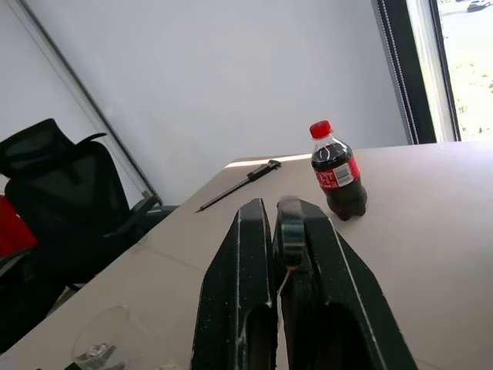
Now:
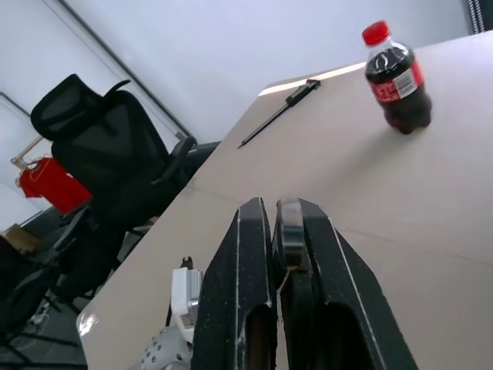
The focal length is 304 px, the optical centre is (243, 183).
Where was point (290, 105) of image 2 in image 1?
[251, 180]
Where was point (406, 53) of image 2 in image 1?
[345, 150]
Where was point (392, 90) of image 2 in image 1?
[332, 178]
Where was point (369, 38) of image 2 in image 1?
[315, 133]
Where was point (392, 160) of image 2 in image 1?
hidden
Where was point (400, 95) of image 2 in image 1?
[339, 184]
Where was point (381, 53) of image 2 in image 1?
[325, 147]
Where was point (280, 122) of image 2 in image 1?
[238, 194]
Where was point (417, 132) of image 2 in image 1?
[354, 220]
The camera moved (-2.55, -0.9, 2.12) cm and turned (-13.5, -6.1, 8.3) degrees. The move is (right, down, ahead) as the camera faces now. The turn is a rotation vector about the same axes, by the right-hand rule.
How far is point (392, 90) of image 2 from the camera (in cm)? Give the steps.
Match in image 1: (332, 178)
Lens distortion: small
Corrected for the turn = (332, 178) rotated by (13.5, 6.1, -8.3) degrees = (365, 87)
Parallax in x = 365 - 392 = -27 px
Pixels from centre = 365 - 243 = 122 px
Depth = (focal length * move right - pixels from centre * move ahead) / parallax = (304 * (-2.55) - 122 * 2.12) / (-27) = (-775.2 - 258.64) / (-27) = -1033.84 / (-27) = 38.3 cm
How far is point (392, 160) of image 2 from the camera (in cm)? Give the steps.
Match in image 1: hidden, so can't triangulate
Depth ~ 39.3 cm
